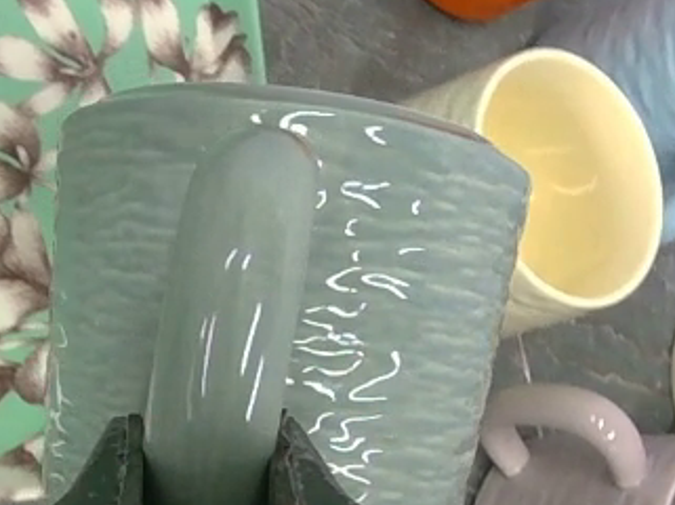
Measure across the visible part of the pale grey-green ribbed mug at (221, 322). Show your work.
Real size: about 8.2 cm
Opposite edges: (54, 313), (495, 339)
Apparent size = sqrt((495 - 54)^2 + (339 - 313)^2) = 442 px
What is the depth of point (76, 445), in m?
0.17
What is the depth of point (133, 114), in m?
0.16
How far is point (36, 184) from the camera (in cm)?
29.7
